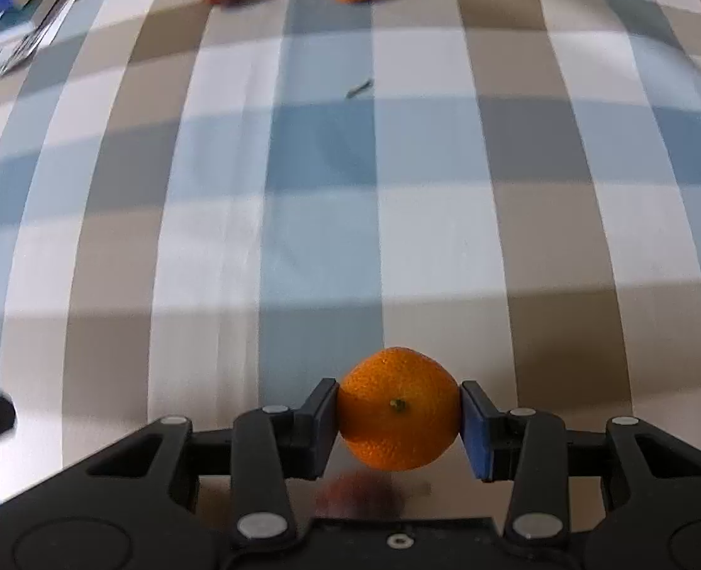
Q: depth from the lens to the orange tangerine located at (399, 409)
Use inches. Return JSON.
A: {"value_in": 5.1}
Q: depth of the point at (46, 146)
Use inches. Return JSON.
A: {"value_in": 11.7}
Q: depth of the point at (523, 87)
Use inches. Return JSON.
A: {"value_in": 10.7}
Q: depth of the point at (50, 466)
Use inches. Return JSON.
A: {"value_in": 9.0}
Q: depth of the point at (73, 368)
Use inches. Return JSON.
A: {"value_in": 9.6}
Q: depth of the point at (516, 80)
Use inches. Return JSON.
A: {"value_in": 10.8}
